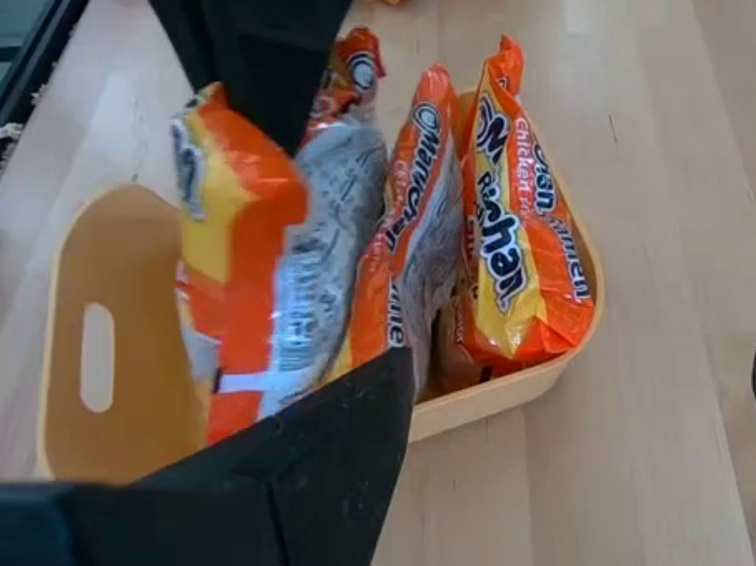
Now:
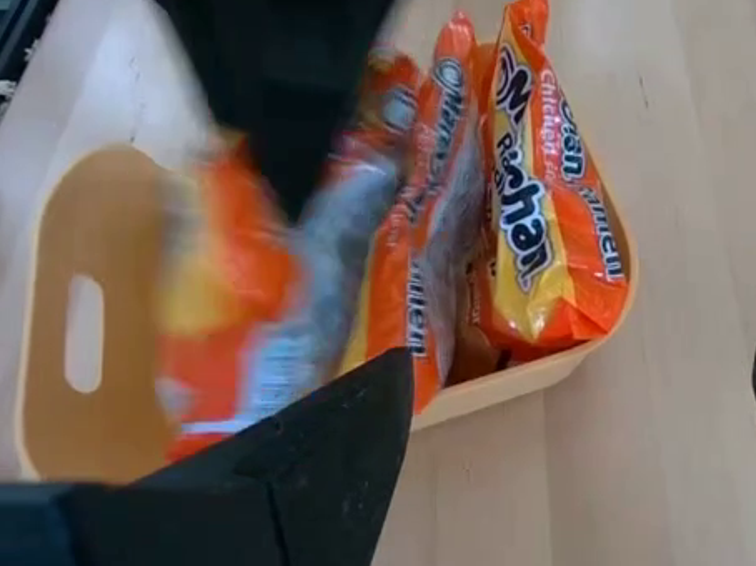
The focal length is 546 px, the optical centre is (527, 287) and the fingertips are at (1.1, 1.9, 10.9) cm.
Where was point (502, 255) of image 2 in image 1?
[482, 280]
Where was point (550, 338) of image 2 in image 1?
[526, 353]
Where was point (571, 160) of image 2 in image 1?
[543, 196]
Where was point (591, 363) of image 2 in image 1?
[567, 377]
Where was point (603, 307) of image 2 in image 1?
[572, 324]
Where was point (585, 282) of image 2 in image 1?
[555, 302]
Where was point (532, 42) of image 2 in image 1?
[507, 93]
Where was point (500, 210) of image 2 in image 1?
[480, 240]
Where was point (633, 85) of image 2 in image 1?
[602, 125]
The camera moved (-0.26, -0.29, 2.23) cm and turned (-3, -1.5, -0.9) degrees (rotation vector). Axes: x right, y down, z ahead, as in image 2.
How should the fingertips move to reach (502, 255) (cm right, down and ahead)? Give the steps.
Match in image 1: (482, 280)
Lens distortion: small
Corrected for the turn = (482, 280) rotated by (3, 1.5, 0.9) degrees = (497, 251)
Parallax in x = 497 - 502 = -5 px, too small to triangulate
Estimated depth ~ 17.2 cm
Right of the camera = (x - centre x) * depth / focal length = (502 - 527) * 17.2 / 546 = -0.8 cm
Down from the camera = (y - centre y) * depth / focal length = (255 - 287) * 17.2 / 546 = -1.0 cm
Offset = (right, down, depth) - fingertips = (-0.8, -1.0, 17.2) - (1.1, 1.9, 10.9) = (-1.9, -2.9, 6.3) cm
Would the fingertips close on that exact spot? no
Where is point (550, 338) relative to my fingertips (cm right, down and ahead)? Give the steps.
Match in image 1: (526, 353)
Lens distortion: small
Corrected for the turn = (526, 353) rotated by (3, 1.5, 0.9) degrees = (539, 324)
Parallax in y = 324 - 338 = -14 px
Pixels from centre = 324 - 287 = 37 px
Depth = (focal length * move down - pixels from centre * move ahead) / parallax = (546 * (-0.29) - 37 * 2.23) / (-14) = (-158.34 - 82.51) / (-14) = -240.85 / (-14) = 17.2 cm
Right of the camera = (x - centre x) * depth / focal length = (550 - 527) * 17.2 / 546 = 0.7 cm
Down from the camera = (y - centre y) * depth / focal length = (338 - 287) * 17.2 / 546 = 1.6 cm
Offset = (right, down, depth) - fingertips = (0.7, 1.6, 17.2) - (1.1, 1.9, 10.9) = (-0.4, -0.3, 6.3) cm
Would the fingertips close on that exact spot? no
